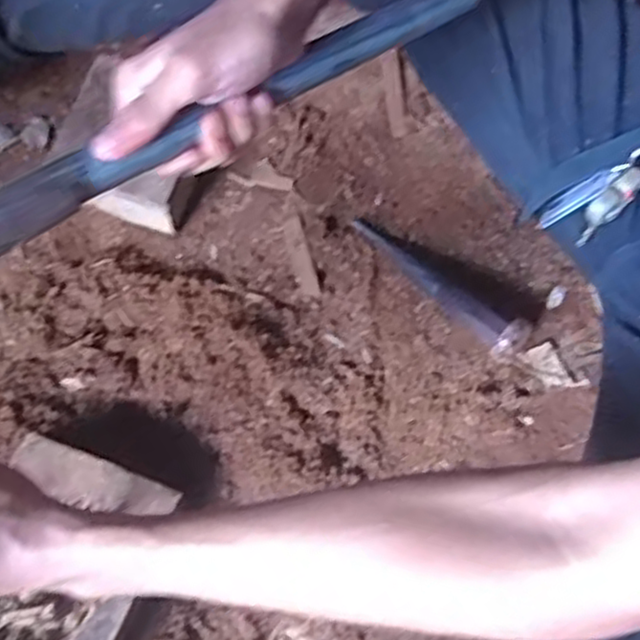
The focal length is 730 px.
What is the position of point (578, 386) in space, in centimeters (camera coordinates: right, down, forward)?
(23.2, 5.9, 64.7)

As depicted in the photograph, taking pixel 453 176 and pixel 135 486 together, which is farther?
pixel 453 176

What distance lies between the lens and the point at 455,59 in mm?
550

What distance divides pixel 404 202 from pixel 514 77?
21.6cm

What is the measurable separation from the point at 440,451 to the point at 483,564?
347 mm

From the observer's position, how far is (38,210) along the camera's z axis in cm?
36.0

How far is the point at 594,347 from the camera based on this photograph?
26.05 inches

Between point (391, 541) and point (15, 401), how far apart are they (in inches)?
17.87

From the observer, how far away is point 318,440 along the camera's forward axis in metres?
0.633

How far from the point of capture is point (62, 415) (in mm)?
661

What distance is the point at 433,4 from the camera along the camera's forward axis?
0.454m

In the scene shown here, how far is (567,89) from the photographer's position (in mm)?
522

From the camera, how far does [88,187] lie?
0.369m

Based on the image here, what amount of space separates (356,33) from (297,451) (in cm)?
34.2

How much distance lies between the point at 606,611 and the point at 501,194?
525mm

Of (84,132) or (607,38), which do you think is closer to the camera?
(607,38)

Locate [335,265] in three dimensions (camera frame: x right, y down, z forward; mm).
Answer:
(16, -52, 714)

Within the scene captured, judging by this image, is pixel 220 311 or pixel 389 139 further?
pixel 389 139

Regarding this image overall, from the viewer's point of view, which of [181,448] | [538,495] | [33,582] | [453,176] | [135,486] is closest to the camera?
[538,495]

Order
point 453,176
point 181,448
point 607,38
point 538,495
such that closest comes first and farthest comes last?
point 538,495
point 607,38
point 181,448
point 453,176

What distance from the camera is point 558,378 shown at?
650mm

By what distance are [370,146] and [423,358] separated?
235 millimetres

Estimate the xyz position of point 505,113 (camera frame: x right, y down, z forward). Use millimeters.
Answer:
(137, -151, 538)
